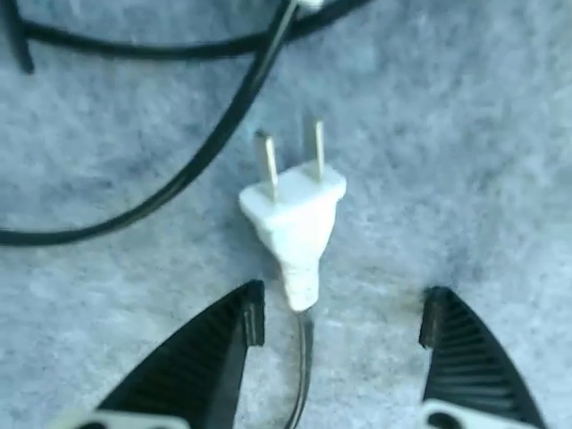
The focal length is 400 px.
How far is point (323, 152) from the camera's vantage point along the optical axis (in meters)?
0.102

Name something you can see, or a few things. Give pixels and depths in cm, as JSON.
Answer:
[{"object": "white two-prong plug", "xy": [295, 210], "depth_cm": 9.3}]

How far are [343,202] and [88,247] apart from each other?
7.7 centimetres

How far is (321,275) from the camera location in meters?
0.119

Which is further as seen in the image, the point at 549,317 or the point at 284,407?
the point at 284,407

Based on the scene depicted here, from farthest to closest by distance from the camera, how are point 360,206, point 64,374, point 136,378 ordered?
point 64,374 > point 360,206 > point 136,378

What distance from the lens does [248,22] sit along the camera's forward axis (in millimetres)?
90

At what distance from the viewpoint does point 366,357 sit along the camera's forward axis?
13.2cm

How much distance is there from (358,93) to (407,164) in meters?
0.022

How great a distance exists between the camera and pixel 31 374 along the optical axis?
0.146 meters

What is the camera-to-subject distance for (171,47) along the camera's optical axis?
92 millimetres

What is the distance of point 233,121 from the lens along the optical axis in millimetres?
93

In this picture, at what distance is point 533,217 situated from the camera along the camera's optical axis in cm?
10.6

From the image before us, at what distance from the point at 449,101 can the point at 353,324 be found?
2.79 inches

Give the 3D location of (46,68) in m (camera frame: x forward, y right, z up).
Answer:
(0.097, -0.060, 0.035)

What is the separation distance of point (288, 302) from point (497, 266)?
0.199ft

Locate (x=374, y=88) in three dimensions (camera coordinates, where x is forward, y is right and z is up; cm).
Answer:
(9.4, 1.9, 3.0)

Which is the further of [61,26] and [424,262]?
[424,262]
